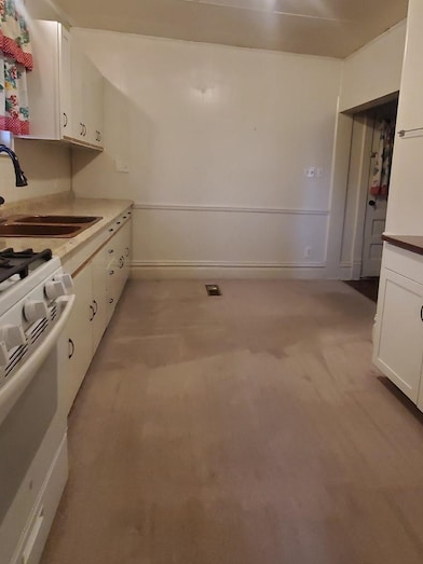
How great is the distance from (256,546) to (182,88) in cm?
379

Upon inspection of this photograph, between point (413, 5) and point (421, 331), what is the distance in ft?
7.04

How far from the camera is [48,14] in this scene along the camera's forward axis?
2.95m

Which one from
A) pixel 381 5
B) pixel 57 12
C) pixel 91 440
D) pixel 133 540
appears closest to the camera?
pixel 133 540

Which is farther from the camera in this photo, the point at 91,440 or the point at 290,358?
the point at 290,358

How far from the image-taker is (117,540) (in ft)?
4.71

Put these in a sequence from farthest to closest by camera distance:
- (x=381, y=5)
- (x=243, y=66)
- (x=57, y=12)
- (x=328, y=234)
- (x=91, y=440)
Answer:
(x=328, y=234) → (x=243, y=66) → (x=57, y=12) → (x=381, y=5) → (x=91, y=440)

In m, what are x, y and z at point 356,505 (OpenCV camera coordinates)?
(0.58, 0.85, 1.54)

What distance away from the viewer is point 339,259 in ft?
14.3

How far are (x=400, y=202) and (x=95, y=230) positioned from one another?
2.01 metres

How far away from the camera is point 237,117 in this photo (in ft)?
12.3

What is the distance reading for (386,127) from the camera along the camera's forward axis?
3.92 metres

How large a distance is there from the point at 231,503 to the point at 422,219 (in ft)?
6.11

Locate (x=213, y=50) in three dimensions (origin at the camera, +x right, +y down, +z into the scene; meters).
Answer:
(0.02, -2.56, 3.52)

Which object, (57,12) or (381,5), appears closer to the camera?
(381,5)

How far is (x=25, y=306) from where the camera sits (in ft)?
3.37

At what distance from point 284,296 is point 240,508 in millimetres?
2456

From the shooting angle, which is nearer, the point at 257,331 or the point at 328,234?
the point at 257,331

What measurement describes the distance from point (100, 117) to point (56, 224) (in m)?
1.89

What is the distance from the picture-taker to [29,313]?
103 centimetres

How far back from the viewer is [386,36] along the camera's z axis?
2.80 metres

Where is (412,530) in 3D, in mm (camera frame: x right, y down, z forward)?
(756, 890, 1448)

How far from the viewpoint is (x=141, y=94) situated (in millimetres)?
3608
